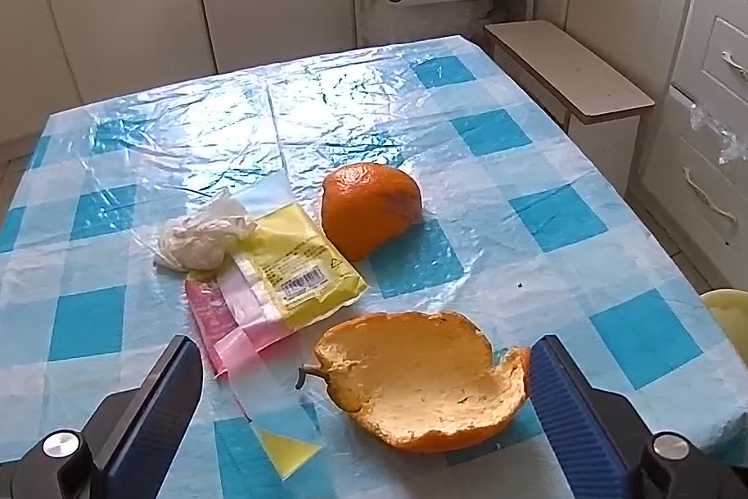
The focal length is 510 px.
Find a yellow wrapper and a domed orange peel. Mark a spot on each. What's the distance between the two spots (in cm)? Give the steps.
Yellow wrapper: pixel (296, 270), depth ≈ 30.6 cm
Domed orange peel: pixel (369, 210), depth ≈ 32.6 cm
Gap across the image ≈ 5.8 cm
Depth gap = 32.6 - 30.6 = 2.0 cm
Straight-line distance = √(gap across the image² + depth gap²) = √(5.8² + 2.0²) = 6.1 cm
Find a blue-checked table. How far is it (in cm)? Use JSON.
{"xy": [447, 135], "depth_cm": 42.6}
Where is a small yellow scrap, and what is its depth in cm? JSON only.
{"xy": [289, 448], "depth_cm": 20.9}
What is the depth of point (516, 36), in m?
0.960
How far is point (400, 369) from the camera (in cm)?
25.7
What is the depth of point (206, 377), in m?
0.266
